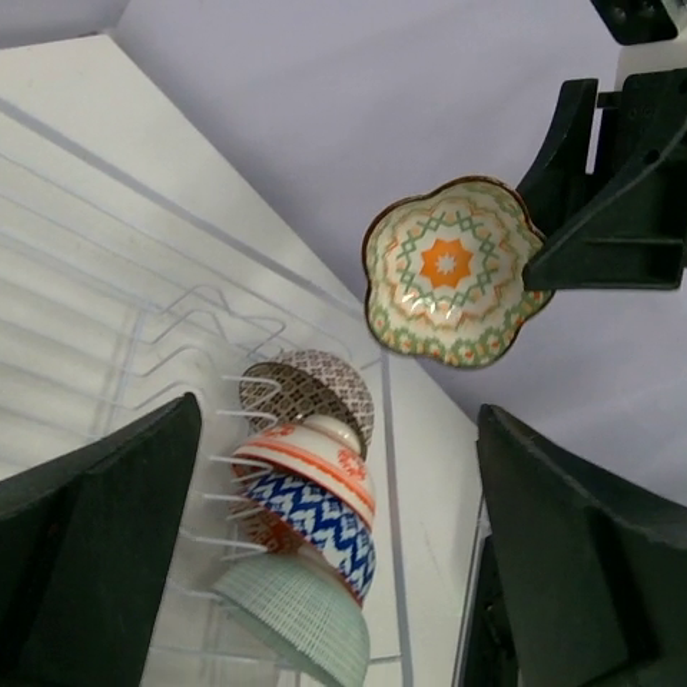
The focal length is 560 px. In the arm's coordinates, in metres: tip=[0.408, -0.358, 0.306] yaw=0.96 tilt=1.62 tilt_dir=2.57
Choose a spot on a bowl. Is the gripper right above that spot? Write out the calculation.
Bowl: pixel (445, 251)
Where the gripper would land: (6, 642)
Gap right in the picture ≈ 0.065 m
Gap up in the picture ≈ 0.134 m
Picture right, in the arm's axes = (cos(yaw), sin(yaw)) = (cos(0.96), sin(0.96)) = (0.574, 0.819)
Picture up, in the arm's axes = (-sin(yaw), cos(yaw)) = (-0.819, 0.574)
Move = gap right × picture right + gap up × picture up = 0.065 × (0.574, 0.819) + 0.134 × (-0.819, 0.574) = (-0.072, 0.130) m
Target = tip + move = (0.408, -0.358) + (-0.072, 0.130) = (0.336, -0.228) m
Distance to move = √((-0.072)² + 0.130²) = 0.149 m
Lined up (within 0.02 m)? 0.149 ≥ 0.02, so no
